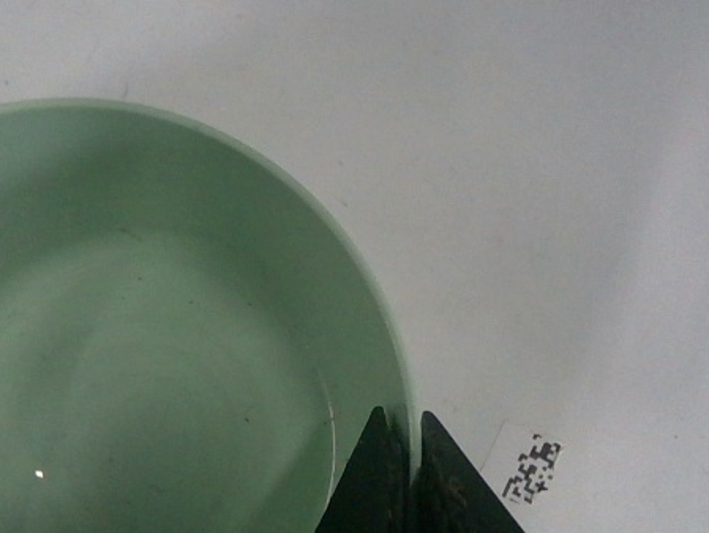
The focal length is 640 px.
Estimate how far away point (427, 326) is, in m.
0.167
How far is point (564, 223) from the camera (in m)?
0.181
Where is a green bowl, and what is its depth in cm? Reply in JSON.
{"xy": [98, 399], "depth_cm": 13.5}
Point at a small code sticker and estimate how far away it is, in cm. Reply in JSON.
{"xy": [534, 470], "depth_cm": 16.5}
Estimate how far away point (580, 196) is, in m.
0.184
